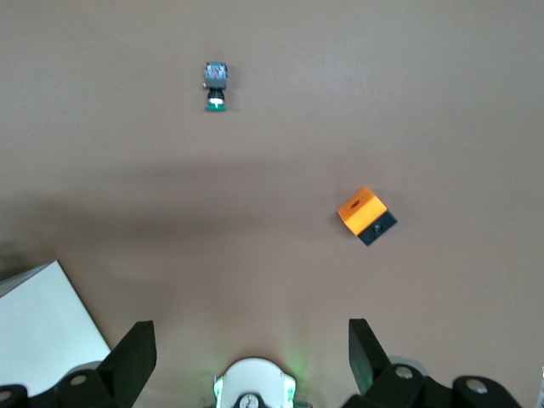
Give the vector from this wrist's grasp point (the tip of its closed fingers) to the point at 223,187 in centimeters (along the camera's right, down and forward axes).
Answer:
(-8.6, -9.5, 47.7)

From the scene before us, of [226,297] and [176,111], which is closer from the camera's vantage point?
[176,111]

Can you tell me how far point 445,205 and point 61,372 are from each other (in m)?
0.790

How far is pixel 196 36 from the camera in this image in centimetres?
56.6

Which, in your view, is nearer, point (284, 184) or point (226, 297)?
point (284, 184)

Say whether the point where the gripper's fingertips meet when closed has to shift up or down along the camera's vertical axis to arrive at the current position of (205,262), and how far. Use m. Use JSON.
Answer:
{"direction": "down", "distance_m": 0.059}

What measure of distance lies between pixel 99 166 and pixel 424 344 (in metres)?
0.791

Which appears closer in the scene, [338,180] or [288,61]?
[288,61]

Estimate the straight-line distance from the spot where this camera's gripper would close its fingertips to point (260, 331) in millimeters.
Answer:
609

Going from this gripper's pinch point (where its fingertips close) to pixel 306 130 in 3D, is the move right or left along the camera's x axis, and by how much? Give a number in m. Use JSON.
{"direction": "right", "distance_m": 0.071}

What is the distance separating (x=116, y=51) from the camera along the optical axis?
573mm

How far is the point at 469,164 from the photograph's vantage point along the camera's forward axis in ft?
2.047

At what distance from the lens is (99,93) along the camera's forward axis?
593mm

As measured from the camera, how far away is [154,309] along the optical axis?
2.354ft

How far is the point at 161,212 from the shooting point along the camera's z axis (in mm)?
655

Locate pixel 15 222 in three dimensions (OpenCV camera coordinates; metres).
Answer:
(-0.525, 0.034, 0.662)

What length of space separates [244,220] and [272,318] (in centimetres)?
23.3

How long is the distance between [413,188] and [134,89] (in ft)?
1.818

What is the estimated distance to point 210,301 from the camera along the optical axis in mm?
711

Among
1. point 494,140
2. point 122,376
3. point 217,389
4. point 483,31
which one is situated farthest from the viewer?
point 217,389

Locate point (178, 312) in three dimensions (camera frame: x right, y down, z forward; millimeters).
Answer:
(-210, 235, 719)

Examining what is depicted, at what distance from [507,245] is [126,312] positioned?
820 millimetres

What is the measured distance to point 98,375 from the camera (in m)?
0.105

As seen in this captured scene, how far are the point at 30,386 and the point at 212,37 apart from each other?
653 mm

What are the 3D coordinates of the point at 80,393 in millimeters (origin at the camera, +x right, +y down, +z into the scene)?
(-58, 57, 98)

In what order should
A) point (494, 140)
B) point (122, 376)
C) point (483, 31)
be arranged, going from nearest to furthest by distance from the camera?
1. point (122, 376)
2. point (483, 31)
3. point (494, 140)

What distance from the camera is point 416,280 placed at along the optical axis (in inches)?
27.34
